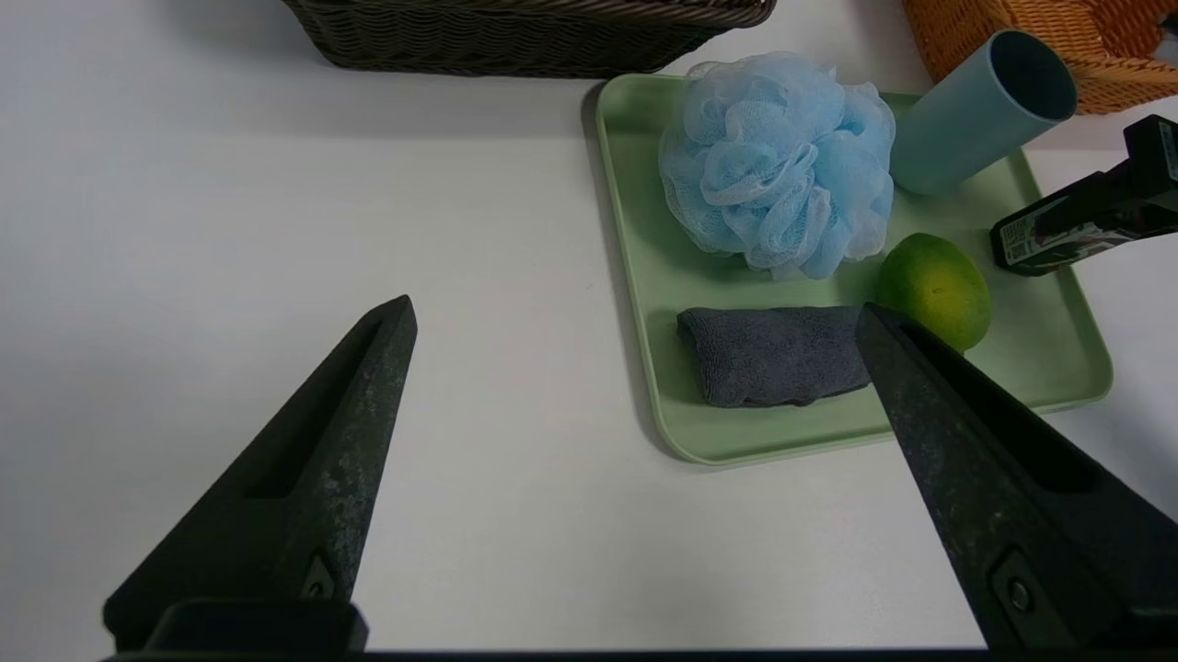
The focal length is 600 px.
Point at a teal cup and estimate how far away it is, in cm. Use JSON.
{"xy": [1004, 97], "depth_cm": 36.1}
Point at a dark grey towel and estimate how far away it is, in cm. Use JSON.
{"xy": [779, 352], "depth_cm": 32.1}
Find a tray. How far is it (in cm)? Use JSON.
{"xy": [1041, 355], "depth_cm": 44.4}
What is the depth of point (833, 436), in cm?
37.2
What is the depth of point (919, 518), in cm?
37.2
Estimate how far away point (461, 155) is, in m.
0.368
